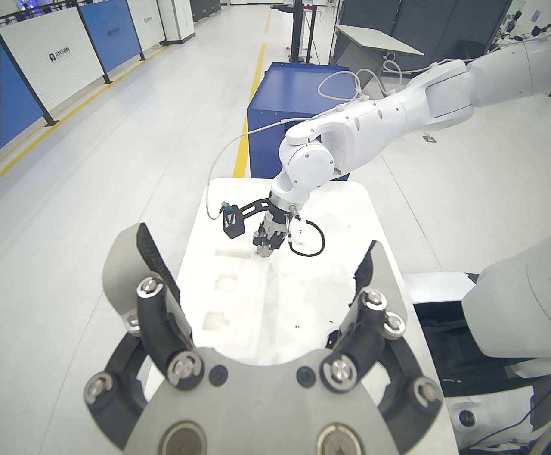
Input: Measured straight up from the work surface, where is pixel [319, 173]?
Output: 0.297 m
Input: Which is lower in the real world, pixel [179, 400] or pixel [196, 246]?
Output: pixel [196, 246]
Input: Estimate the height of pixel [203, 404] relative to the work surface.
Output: 0.429 m
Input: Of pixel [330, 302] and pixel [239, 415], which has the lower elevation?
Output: pixel [330, 302]
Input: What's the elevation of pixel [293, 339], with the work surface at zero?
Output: 0.000 m
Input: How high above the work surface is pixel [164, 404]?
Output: 0.429 m
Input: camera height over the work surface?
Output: 0.500 m
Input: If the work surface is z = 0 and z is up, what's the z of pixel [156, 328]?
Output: 0.422 m
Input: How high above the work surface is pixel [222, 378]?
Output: 0.427 m
